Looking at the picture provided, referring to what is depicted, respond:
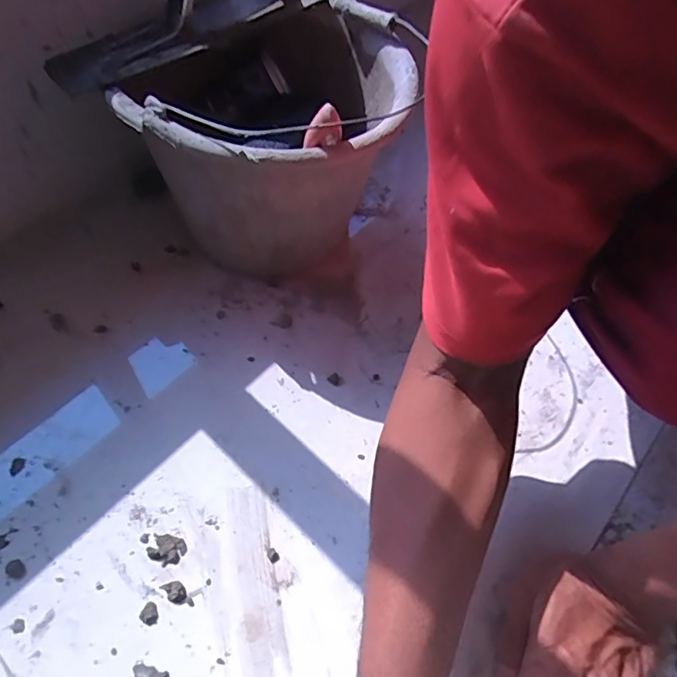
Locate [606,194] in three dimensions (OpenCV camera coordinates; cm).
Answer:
(12.2, -6.6, 24.7)

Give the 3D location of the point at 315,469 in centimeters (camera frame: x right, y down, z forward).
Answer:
(-2.1, 11.7, 47.1)

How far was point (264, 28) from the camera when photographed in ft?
1.644

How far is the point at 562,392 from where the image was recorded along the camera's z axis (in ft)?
1.748

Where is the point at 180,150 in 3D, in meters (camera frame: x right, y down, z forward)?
(-0.127, -0.150, 0.411)

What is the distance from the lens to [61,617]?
390 millimetres

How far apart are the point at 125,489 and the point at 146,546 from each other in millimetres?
53

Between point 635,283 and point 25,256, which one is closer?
point 635,283

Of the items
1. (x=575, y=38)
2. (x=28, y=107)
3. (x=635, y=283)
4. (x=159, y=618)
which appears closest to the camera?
(x=575, y=38)

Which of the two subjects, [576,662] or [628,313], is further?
[576,662]

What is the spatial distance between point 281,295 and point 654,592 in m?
0.402

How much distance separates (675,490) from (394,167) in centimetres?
44.5

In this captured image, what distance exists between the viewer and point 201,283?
1.850 ft

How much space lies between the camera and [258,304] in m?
0.560

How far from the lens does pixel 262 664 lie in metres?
0.387

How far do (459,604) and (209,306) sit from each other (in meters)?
0.366

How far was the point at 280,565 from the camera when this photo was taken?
0.424 metres

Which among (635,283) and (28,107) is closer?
(635,283)

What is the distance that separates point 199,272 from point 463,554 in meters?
0.391

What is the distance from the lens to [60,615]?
1.284ft

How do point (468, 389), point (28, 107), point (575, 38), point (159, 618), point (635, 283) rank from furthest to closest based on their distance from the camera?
point (28, 107) > point (159, 618) > point (468, 389) > point (635, 283) > point (575, 38)

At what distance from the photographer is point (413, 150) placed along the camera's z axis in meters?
0.652

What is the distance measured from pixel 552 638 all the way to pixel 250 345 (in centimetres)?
34.6
